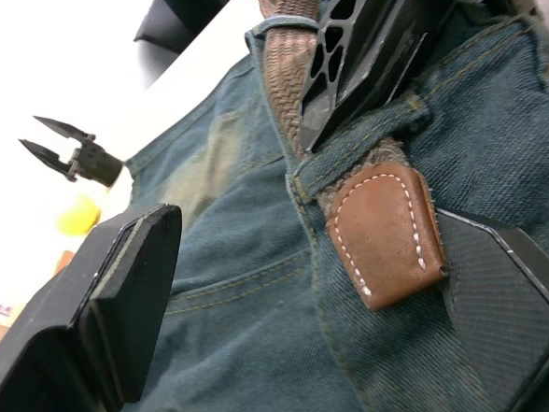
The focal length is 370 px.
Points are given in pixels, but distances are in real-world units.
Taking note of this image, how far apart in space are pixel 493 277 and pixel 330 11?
0.282 feet

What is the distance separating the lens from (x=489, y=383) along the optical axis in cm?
7.0

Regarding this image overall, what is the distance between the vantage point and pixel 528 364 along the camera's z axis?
6.2cm

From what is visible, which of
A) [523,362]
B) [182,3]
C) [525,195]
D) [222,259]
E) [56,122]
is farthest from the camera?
[182,3]

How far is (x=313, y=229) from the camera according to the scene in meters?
0.12

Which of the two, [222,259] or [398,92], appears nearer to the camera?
[398,92]

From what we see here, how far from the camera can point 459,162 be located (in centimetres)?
10.1

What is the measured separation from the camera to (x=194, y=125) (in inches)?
14.17

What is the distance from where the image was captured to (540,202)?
3.43 inches

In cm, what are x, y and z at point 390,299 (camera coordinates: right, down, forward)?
(2.9, 2.3, 9.2)

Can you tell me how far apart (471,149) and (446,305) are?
0.04m

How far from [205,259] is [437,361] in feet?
0.38

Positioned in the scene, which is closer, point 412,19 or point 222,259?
point 412,19

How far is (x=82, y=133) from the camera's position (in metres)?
0.56

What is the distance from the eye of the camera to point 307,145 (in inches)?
4.84

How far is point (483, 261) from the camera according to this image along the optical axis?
0.242 feet

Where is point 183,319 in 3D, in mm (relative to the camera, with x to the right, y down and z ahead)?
(-42, 52, 169)

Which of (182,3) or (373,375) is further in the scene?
(182,3)

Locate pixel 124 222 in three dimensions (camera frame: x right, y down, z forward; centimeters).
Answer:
(-3.1, 0.3, 7.6)

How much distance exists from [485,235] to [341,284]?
4.4 cm

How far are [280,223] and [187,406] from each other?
0.269 feet

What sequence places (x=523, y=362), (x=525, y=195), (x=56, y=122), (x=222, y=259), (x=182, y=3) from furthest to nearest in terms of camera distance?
1. (x=182, y=3)
2. (x=56, y=122)
3. (x=222, y=259)
4. (x=525, y=195)
5. (x=523, y=362)

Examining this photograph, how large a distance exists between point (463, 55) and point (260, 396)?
0.13 meters
